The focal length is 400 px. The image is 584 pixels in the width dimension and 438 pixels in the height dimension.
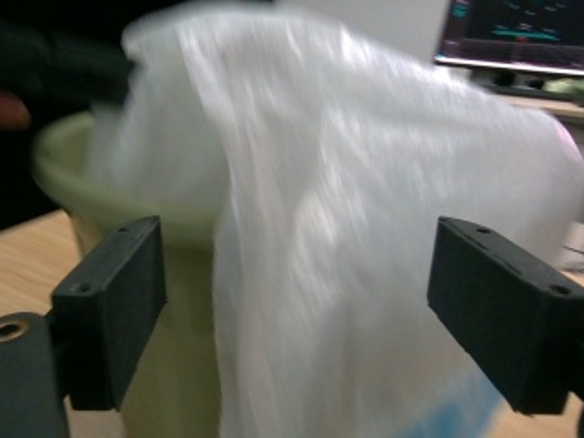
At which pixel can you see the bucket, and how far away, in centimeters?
(104, 196), 13.5 centimeters

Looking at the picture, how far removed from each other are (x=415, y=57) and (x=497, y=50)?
1.008ft

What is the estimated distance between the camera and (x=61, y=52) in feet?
0.47

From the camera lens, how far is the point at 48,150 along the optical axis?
178mm

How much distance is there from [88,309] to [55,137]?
0.17 meters

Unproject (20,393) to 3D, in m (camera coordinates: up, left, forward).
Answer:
(-0.024, 0.037, 0.051)

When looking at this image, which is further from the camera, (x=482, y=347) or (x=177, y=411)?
(x=177, y=411)

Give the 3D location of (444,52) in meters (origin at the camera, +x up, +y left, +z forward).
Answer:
(0.693, -0.628, 1.688)

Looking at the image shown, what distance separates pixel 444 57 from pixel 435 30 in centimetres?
11.9

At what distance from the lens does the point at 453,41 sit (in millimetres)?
1666

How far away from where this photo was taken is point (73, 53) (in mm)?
145

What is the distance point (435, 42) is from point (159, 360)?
5.888 ft

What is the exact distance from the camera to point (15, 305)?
1.169ft

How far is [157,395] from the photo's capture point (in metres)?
0.19

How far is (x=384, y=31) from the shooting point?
5.559 feet

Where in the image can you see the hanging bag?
(349,165)

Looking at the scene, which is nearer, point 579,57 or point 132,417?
point 132,417

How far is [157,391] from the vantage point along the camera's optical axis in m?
0.18

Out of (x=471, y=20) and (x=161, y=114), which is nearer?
(x=161, y=114)
